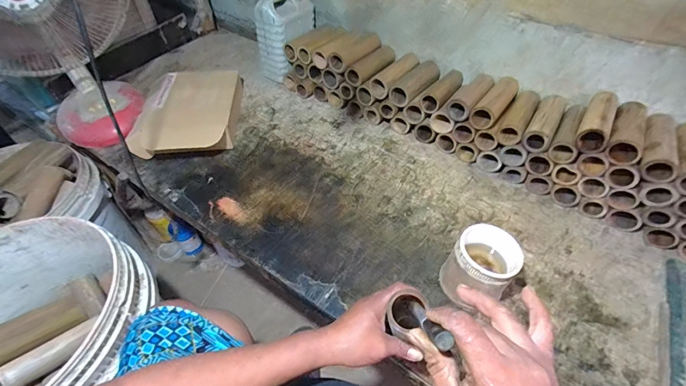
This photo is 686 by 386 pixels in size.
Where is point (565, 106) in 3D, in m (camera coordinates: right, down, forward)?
(0.520, -0.201, 0.793)

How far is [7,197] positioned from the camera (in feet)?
2.68

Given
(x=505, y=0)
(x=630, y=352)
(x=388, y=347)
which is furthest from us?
(x=505, y=0)

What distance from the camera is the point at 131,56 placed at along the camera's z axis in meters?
1.10

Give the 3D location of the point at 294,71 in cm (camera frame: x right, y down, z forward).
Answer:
(-14.6, -36.2, 101.5)

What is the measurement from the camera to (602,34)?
0.74 m

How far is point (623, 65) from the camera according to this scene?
2.321 ft

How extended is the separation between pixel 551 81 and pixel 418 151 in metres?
0.34

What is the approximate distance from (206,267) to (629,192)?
125.5 cm

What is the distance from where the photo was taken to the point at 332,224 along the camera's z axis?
0.72 metres

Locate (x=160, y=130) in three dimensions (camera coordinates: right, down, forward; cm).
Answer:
(-44.1, -15.1, 82.3)

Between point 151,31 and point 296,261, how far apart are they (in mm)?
998

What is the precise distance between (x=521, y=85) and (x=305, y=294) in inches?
28.33

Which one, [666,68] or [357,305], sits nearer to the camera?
[357,305]

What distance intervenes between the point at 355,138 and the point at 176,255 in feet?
2.74

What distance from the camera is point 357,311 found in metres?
0.45

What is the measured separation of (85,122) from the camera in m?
0.89

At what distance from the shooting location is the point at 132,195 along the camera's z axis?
1246mm

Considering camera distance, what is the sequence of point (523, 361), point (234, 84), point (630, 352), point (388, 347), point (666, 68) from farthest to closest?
point (234, 84) → point (666, 68) → point (630, 352) → point (388, 347) → point (523, 361)

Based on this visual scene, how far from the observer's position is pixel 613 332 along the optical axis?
57.1 centimetres

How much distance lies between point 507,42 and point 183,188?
841 millimetres

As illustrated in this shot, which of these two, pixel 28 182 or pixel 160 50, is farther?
pixel 160 50

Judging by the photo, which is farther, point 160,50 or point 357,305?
point 160,50
